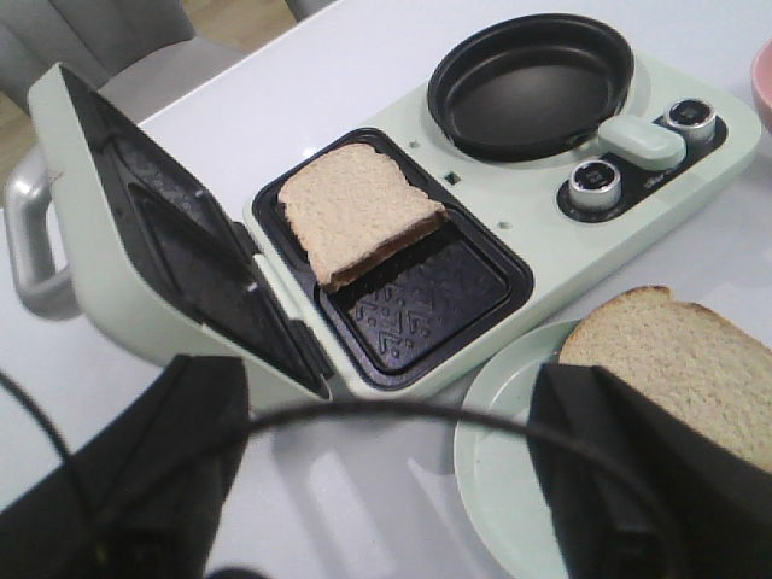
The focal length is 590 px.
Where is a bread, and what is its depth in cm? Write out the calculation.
Pixel: (355, 211)
Endpoints: (299, 241), (405, 176)
Span in pixels = √((405 - 299)² + (241 - 176)²) = 124 px
Actual span ≈ 9.7 cm
Depth = focal length · actual span / span in pixels = 590 · 9.7 / 124 = 46.2 cm
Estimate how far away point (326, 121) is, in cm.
66.1
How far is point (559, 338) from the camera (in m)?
0.410
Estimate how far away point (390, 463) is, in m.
0.408
